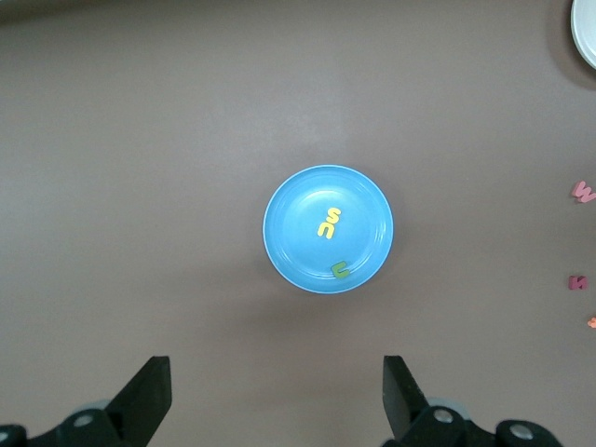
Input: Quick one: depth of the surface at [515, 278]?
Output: 587 mm.
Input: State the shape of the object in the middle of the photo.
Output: Round
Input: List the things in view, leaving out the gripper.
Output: A blue plate with yellow and green letter-shaped pieces on it, part of a white round dish, and some pink and orange pieces on a grey surface.
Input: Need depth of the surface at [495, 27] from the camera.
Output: 539 mm.
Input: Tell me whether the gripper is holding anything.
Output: No, it's empty.
